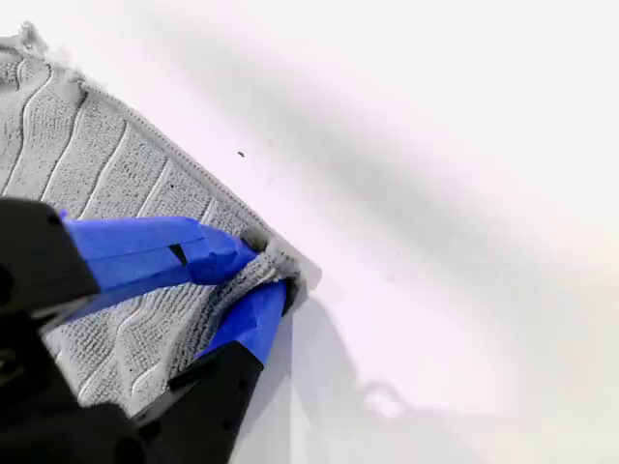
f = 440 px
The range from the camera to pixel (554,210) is 5 in.
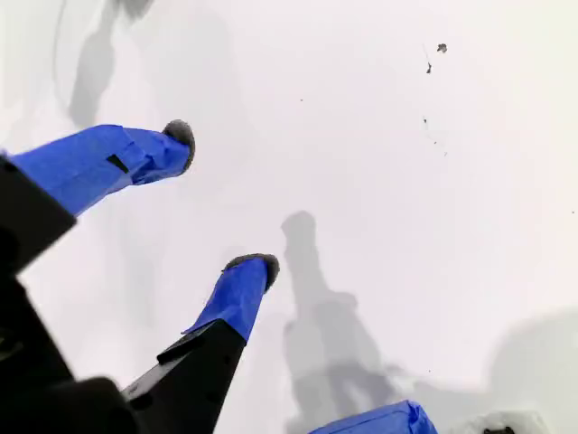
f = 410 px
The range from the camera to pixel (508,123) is 7 in.
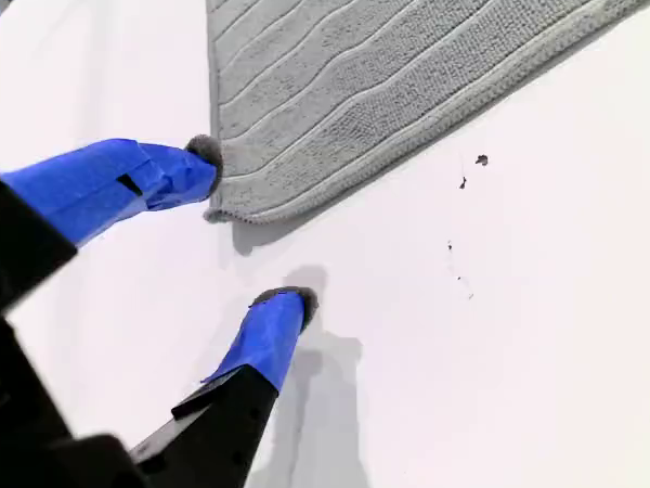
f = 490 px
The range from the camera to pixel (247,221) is 8 in.
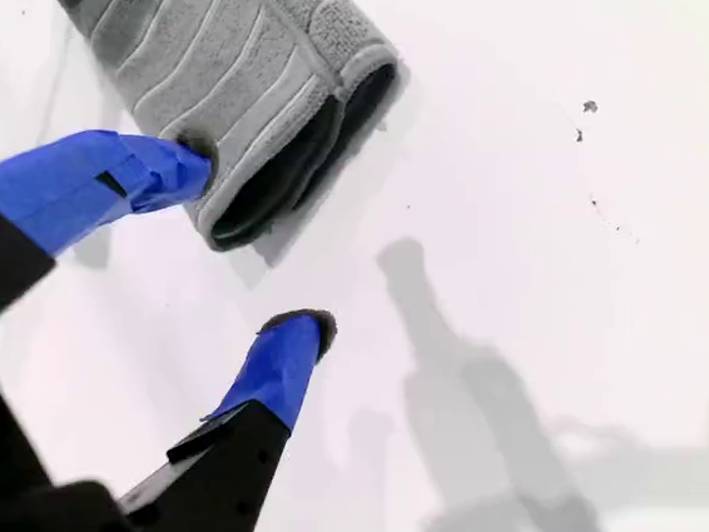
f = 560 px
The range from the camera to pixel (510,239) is 8 in.
